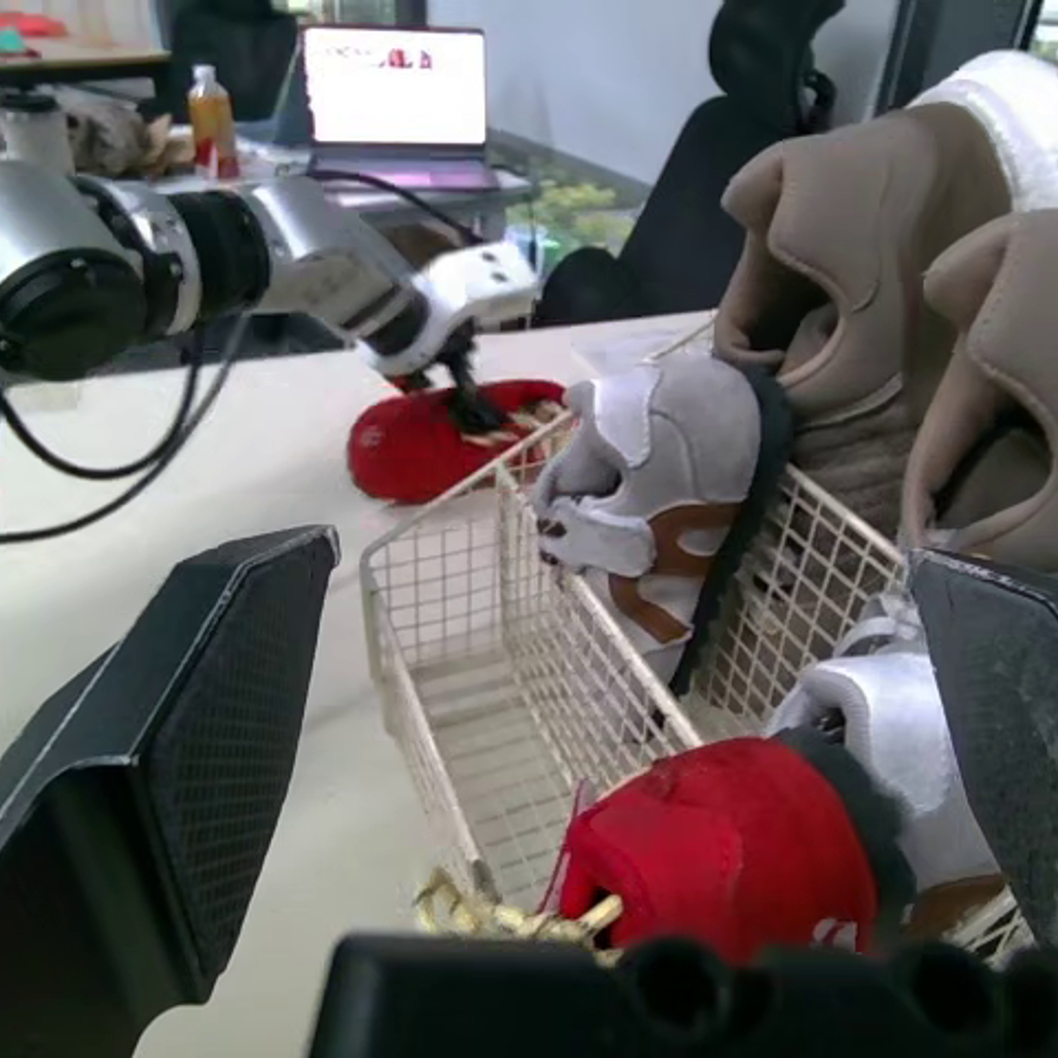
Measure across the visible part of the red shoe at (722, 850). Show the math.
Real span ≈ 6.4 cm
Edges: (567, 850), (865, 850)
Span in the image = 865 - 567 = 298 px
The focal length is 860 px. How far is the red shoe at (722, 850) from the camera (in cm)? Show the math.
Depth = focal length * real span / span in the image = 860 * 6.4 / 298 = 18.5 cm
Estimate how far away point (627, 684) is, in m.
0.295
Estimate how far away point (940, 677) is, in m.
0.096
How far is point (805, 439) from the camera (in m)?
0.311
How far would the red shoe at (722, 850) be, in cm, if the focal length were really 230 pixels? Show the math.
Depth = focal length * real span / span in the image = 230 * 6.4 / 298 = 4.9 cm
